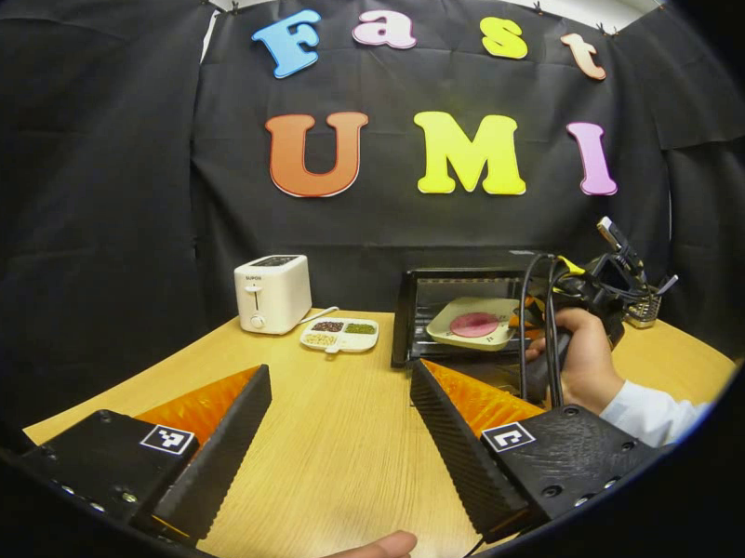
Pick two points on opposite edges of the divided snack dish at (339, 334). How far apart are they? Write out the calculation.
True span ≈ 14.9 cm
Opposite edges: (301, 336), (379, 336)
Span in pixels = 379 - 301 = 78 px
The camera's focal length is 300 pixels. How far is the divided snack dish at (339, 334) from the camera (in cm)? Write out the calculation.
Distance = focal length * true span / span in pixels = 300 * 14.9 / 78 = 57.3 cm
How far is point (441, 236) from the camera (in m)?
0.765
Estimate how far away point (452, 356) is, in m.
0.427
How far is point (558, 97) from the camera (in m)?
0.670
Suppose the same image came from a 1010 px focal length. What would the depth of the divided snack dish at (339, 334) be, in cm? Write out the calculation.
Distance = focal length * true span / span in pixels = 1010 * 14.9 / 78 = 192.9 cm
